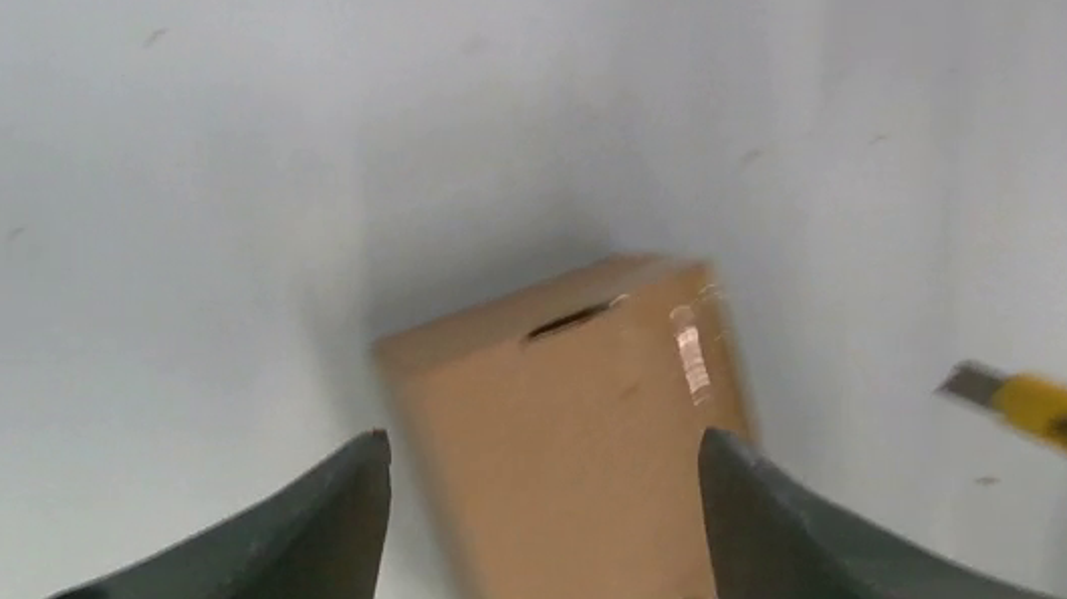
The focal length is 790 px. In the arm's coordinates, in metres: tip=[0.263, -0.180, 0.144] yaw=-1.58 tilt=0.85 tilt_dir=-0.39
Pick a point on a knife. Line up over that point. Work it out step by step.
Knife: pixel (1059, 410)
Going straight down, the gripper lands at: (436, 375)
Error right in the image: about 0.179 m
Error up in the image: about -0.015 m
Image right, in the arm's axes = (cos(yaw), sin(yaw)) = (cos(-1.58), sin(-1.58)) = (-0.009, -1.000)
Image up, in the arm's axes = (-sin(yaw), cos(yaw)) = (1.000, -0.009)
Move = error right * image right + error up * image up = 0.179 * (-0.009, -1.000) + (-0.015) * (1.000, -0.009) = (-0.017, -0.179) m
Goal = tip + move = (0.263, -0.180) + (-0.017, -0.179) = (0.246, -0.359) m
Distance to move = sqrt((-0.017)^2 + (-0.179)^2) = 0.180 m
Lined up to begin with (within 0.02 m)? 0.180 >= 0.02, so no
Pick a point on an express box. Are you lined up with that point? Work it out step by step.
Express box: pixel (567, 454)
Going straight down, the gripper lands at: (436, 375)
Error right in the image: about 0.040 m
Error up in the image: about -0.027 m
Image right, in the arm's axes = (cos(yaw), sin(yaw)) = (cos(-1.58), sin(-1.58)) = (-0.009, -1.000)
Image up, in the arm's axes = (-sin(yaw), cos(yaw)) = (1.000, -0.009)
Move = error right * image right + error up * image up = 0.040 * (-0.009, -1.000) + (-0.027) * (1.000, -0.009) = (-0.027, -0.040) m
Goal = tip + move = (0.263, -0.180) + (-0.027, -0.040) = (0.236, -0.220) m
Distance to move = sqrt((-0.027)^2 + (-0.040)^2) = 0.048 m
Lined up (within 0.02 m)? 0.048 >= 0.02, so no
